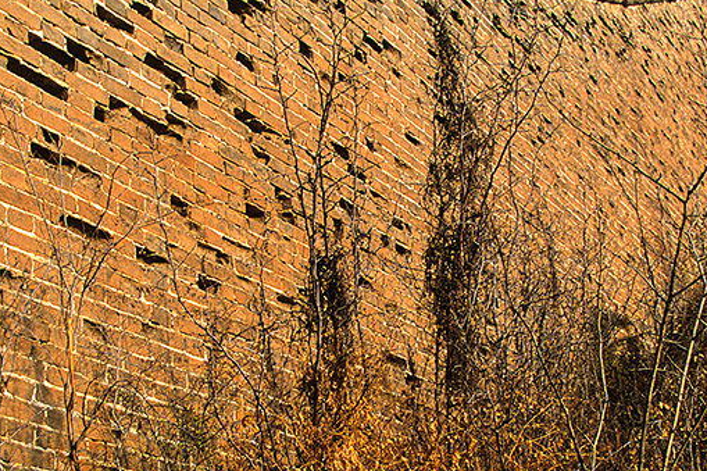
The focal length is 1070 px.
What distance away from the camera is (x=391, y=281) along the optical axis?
6.93 meters

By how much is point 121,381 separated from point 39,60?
61.7 inches

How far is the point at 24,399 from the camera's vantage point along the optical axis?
4.43 meters

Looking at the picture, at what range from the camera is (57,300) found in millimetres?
4712

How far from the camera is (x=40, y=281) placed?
15.3ft

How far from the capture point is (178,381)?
517cm

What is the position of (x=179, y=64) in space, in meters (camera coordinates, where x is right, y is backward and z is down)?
(-0.96, -5.87, -0.94)

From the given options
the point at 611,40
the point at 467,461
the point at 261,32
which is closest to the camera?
the point at 467,461

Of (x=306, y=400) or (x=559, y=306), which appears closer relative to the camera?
(x=306, y=400)

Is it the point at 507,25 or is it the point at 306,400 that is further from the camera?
the point at 507,25

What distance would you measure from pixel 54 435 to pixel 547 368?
2736mm

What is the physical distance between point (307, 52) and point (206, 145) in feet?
4.90

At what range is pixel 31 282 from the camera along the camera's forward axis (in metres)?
4.60

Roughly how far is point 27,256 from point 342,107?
2.98 metres

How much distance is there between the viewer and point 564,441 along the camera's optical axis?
5.76m

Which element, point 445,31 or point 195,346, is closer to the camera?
point 195,346

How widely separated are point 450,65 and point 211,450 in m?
4.67

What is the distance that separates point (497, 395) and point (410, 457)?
990 millimetres

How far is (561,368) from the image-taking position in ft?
21.2

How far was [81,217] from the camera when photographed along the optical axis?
16.2ft

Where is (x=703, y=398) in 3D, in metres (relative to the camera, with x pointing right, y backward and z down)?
(2.06, -6.42, 0.96)

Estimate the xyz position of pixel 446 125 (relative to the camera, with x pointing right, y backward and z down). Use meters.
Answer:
(0.71, -8.37, -0.85)

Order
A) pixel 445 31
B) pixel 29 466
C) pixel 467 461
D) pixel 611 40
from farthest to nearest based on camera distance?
pixel 611 40 → pixel 445 31 → pixel 467 461 → pixel 29 466
